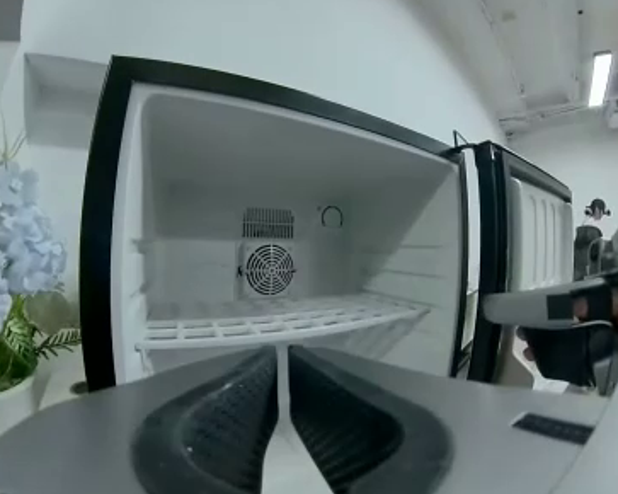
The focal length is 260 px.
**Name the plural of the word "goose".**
Geese.

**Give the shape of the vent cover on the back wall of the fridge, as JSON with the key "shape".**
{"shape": "round"}

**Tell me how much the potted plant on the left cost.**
I can't tell what the plant cost from a photo.

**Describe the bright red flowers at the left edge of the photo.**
They're pale blue, not red, and clustered together.

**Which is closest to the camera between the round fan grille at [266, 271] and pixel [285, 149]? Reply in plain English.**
Looks like pixel [285, 149].

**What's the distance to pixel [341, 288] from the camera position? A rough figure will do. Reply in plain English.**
That's 18 inches.

